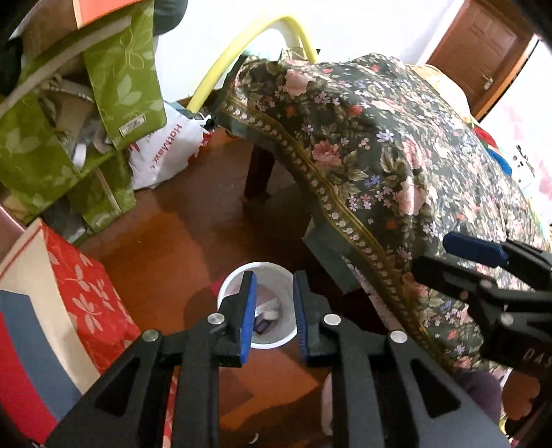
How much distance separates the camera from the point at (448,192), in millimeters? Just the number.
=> 284
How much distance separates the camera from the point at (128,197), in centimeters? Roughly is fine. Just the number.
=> 56
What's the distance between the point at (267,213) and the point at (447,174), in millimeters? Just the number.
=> 544
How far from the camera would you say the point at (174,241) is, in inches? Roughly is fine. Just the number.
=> 24
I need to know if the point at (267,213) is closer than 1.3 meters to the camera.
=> Yes
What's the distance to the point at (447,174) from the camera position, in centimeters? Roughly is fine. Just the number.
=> 32
